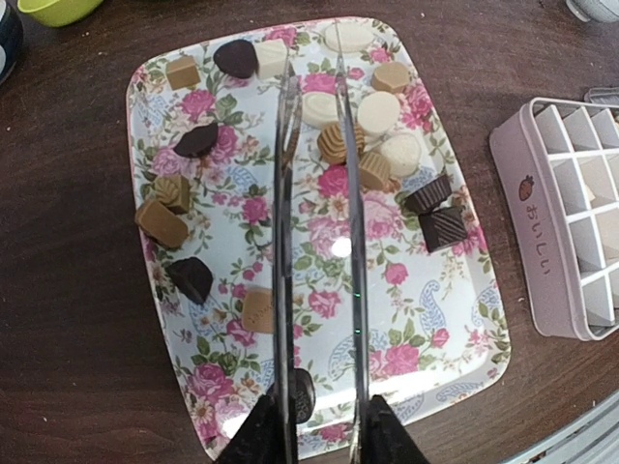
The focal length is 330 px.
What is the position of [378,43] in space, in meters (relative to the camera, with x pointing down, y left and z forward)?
(-0.166, -0.051, 0.236)

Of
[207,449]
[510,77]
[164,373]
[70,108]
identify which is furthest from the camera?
[510,77]

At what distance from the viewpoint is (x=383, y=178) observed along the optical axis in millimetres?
198

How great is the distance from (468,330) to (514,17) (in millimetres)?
360

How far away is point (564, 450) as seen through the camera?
0.666ft

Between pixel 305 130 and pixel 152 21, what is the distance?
19.4 cm

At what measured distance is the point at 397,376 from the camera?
0.196 meters

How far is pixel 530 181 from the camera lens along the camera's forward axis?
7.84 inches

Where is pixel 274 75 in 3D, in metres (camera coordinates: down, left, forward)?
(-0.124, 0.033, 0.221)

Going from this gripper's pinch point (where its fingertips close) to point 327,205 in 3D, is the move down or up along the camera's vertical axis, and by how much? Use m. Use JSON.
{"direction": "up", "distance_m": 0.076}

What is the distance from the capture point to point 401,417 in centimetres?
18.1

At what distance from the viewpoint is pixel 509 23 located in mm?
273

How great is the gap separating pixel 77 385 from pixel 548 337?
0.372 metres

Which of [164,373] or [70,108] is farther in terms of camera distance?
[70,108]

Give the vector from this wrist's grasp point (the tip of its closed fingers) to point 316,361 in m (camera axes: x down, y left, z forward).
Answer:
(0.021, 0.002, 0.099)

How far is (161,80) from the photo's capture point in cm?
21.3

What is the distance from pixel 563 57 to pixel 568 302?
0.313 meters

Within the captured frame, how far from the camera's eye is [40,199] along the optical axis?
195mm

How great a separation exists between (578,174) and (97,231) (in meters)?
0.358

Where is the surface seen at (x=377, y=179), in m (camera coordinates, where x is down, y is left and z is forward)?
(-0.038, -0.037, 0.198)

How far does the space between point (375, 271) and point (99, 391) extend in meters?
0.214

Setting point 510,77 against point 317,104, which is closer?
point 317,104

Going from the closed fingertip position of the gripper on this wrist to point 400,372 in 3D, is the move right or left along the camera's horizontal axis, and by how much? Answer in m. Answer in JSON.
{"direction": "right", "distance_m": 0.053}

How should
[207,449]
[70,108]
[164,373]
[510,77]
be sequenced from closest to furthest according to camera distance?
[207,449], [164,373], [70,108], [510,77]

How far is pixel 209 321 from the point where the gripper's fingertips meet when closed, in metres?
0.119

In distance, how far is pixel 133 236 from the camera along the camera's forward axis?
7.87 inches

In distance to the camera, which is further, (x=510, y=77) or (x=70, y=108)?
(x=510, y=77)
